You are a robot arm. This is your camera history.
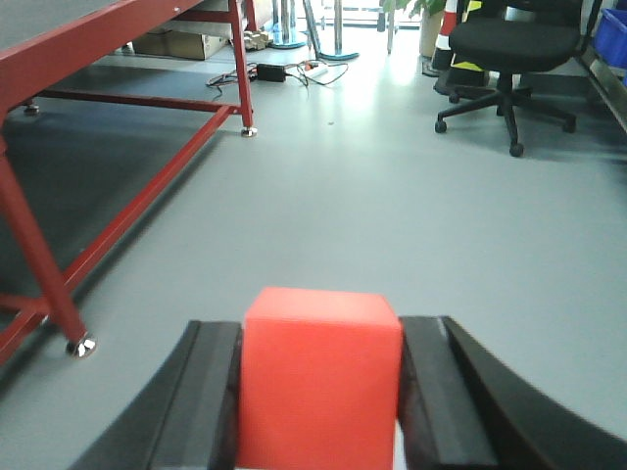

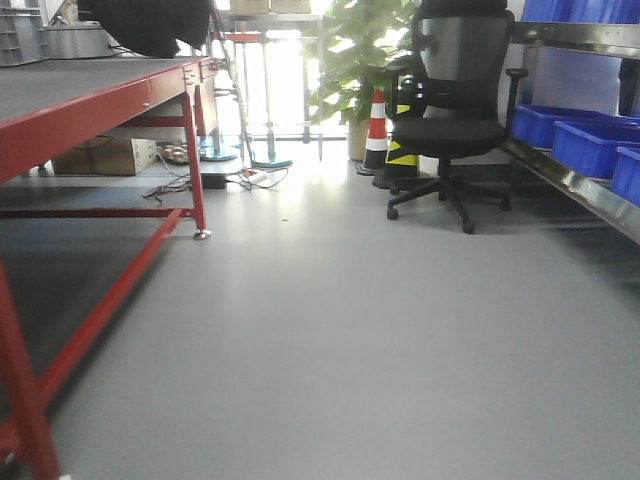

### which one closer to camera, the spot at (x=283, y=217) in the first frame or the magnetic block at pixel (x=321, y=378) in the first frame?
magnetic block at pixel (x=321, y=378) in the first frame

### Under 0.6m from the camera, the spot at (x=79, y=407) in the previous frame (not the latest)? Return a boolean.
False

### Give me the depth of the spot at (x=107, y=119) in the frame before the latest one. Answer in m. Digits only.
2.5

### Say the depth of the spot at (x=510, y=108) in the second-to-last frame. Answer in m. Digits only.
2.3

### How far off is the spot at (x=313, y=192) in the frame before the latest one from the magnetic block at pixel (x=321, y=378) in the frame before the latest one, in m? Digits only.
1.8

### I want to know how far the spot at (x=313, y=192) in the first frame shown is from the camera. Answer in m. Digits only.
1.9

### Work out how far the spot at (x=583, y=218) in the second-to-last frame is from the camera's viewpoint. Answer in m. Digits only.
1.8

